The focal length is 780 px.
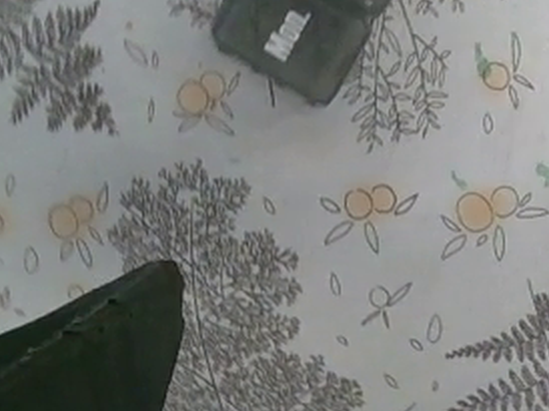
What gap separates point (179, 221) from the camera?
26.1 centimetres

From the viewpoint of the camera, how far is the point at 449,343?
253 mm

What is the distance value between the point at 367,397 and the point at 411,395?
0.58 inches

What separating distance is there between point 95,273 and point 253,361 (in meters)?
0.06

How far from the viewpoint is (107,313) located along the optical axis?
0.12m

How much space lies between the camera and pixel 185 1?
0.24 metres

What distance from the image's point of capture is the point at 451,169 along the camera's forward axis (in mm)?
239

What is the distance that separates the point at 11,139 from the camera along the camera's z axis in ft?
0.87

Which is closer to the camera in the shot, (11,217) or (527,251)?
(527,251)

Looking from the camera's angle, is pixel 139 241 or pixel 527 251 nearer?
pixel 527 251

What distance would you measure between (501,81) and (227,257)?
0.10 m

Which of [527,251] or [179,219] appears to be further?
[179,219]

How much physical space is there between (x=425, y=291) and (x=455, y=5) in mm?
91

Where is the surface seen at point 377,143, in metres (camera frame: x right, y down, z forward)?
(0.032, -0.019, 0.242)

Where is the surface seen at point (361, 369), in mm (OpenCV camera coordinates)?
(29, 55, 261)

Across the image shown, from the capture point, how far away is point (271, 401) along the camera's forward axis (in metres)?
0.27

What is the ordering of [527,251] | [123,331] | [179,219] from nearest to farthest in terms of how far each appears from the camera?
[123,331] < [527,251] < [179,219]

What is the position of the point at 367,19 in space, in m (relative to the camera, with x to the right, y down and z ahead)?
(0.026, -0.052, 0.214)

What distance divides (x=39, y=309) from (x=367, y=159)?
12.2 centimetres

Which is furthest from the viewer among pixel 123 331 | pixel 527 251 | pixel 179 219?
pixel 179 219

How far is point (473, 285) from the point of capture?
0.809 ft

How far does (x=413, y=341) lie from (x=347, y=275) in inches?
1.23

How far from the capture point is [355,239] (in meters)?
0.25
